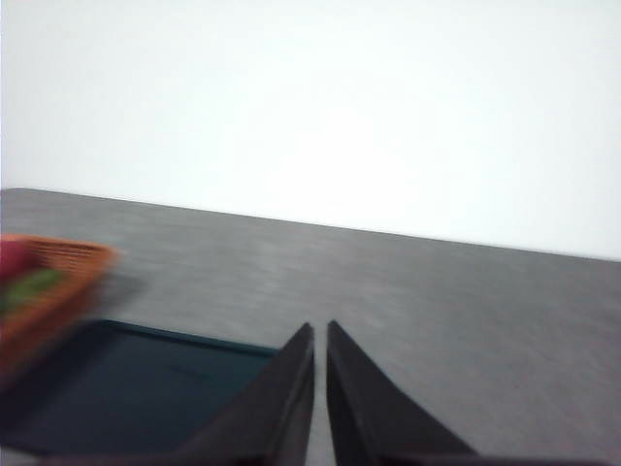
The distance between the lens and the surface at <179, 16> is 72.1 cm.
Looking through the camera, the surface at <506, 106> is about 65.3 cm away.
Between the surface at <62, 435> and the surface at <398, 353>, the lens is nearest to the surface at <62, 435>.
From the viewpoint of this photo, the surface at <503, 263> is 68.1 cm away.
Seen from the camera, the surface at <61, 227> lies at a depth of 73.8 cm.
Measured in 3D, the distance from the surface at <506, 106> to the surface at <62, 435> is 67.1 cm.
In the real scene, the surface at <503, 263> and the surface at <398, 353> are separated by 29.8 cm, point to point.
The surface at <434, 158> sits 70.7 cm from the camera.
